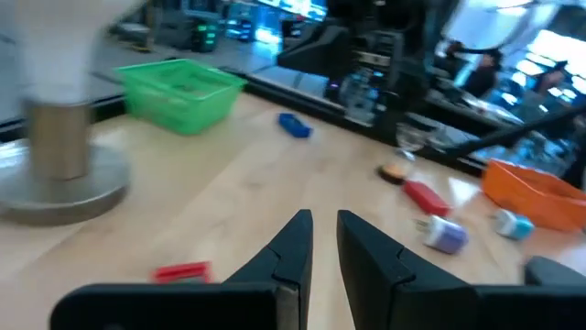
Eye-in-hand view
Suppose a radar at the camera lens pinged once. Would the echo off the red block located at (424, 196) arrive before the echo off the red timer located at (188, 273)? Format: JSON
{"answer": "no"}
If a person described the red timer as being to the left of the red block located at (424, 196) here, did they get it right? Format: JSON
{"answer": "yes"}
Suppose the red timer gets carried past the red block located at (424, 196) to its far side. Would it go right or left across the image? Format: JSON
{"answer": "right"}
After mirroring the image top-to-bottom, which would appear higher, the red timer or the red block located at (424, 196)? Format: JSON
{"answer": "the red timer"}
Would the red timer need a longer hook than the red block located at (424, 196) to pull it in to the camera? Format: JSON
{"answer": "no"}
